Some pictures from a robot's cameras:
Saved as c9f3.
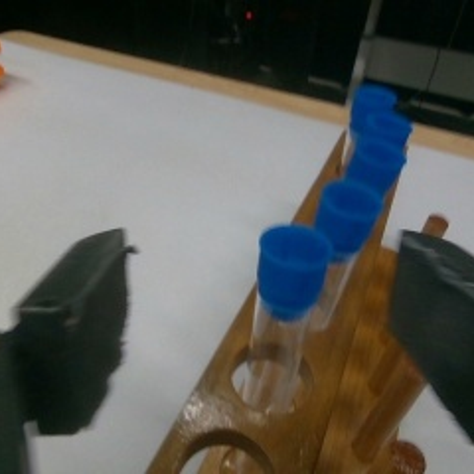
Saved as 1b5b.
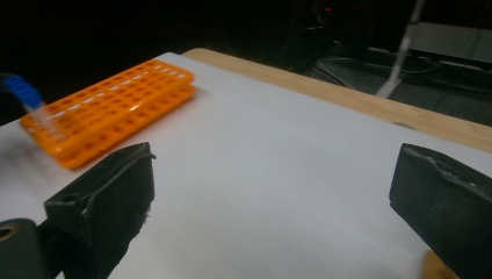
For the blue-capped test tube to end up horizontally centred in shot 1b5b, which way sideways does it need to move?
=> right
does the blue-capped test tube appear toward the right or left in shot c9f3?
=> right
